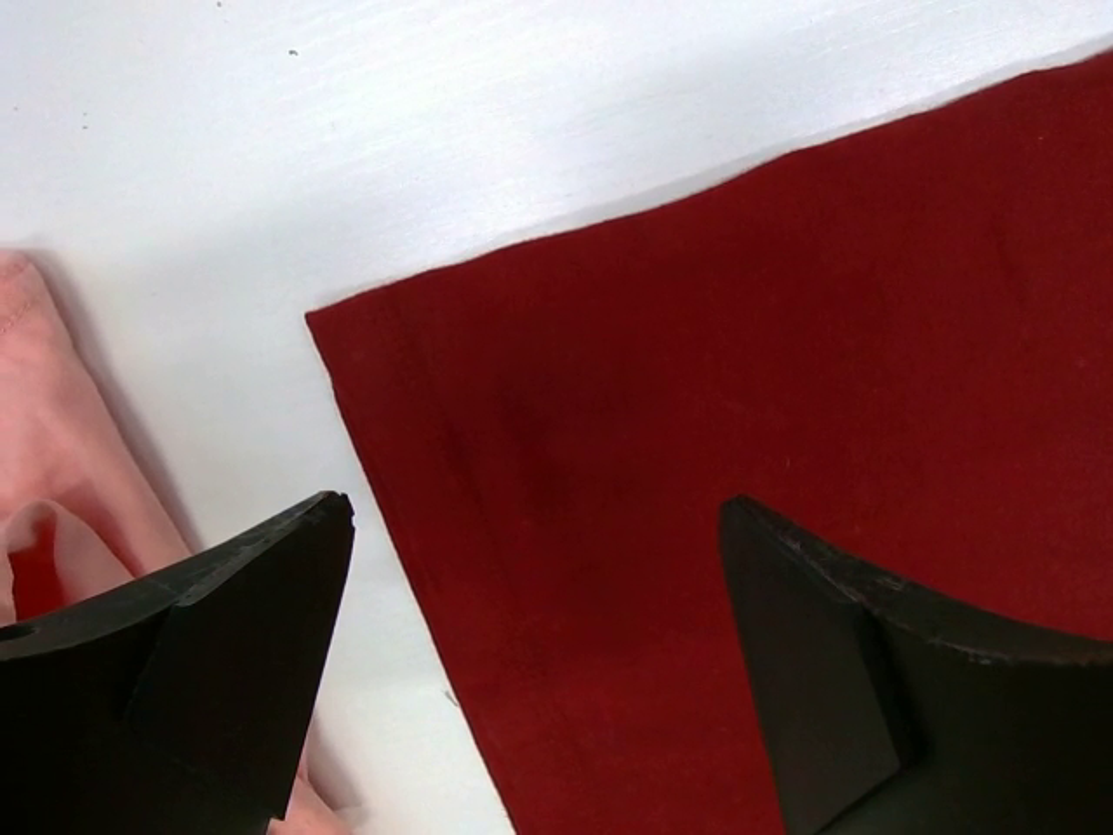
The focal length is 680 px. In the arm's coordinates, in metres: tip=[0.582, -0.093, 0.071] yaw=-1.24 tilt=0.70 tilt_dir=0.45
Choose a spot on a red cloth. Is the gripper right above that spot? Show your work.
Red cloth: pixel (856, 338)
Going straight down, the gripper lands at: (557, 452)
Offset right in the picture ≈ 0.080 m
Offset up in the picture ≈ 0.032 m
Picture right, in the arm's axes = (cos(yaw), sin(yaw)) = (cos(-1.24), sin(-1.24)) = (0.325, -0.946)
Picture up, in the arm's axes = (-sin(yaw), cos(yaw)) = (0.946, 0.325)
Move = offset right × picture right + offset up × picture up = 0.080 × (0.325, -0.946) + 0.032 × (0.946, 0.325) = (0.056, -0.065) m
Goal = tip + move = (0.582, -0.093) + (0.056, -0.065) = (0.638, -0.158) m
Length of the move = √(0.056² + (-0.065)²) = 0.086 m
Lined up (within 0.02 m)? 0.086 ≥ 0.02, so no
